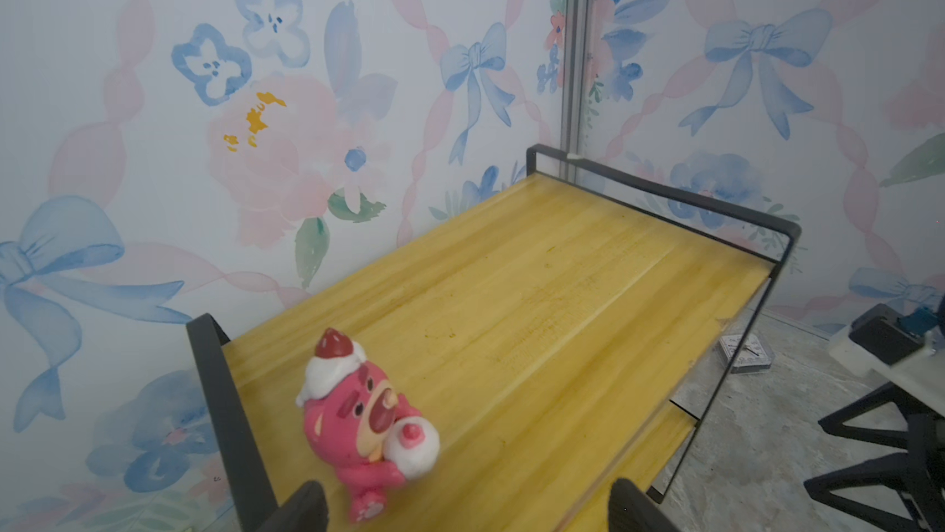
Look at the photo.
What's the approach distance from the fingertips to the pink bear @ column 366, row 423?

1.5 in

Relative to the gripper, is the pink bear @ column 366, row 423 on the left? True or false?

True

